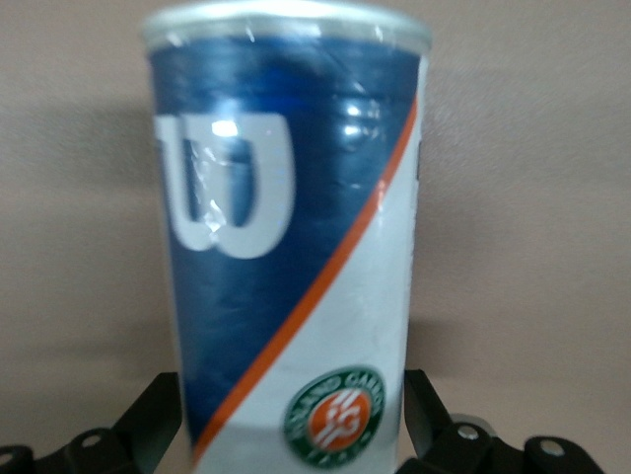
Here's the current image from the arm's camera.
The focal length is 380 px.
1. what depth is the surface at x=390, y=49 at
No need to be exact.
About 9 centimetres
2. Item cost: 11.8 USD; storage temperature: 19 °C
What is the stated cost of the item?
11.8 USD
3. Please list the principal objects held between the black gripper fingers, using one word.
Can
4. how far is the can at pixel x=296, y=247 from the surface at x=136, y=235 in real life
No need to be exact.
About 10 centimetres
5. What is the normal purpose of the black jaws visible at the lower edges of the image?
Gripping and holding objects
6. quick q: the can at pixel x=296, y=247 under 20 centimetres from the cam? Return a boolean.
True
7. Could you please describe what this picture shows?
The picture shows a blue and white cylindrical container with an orange diagonal stripe positioned between two black gripper fingers against a plain beige background.
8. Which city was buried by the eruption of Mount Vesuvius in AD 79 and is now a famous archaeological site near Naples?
The city was Pompeii.
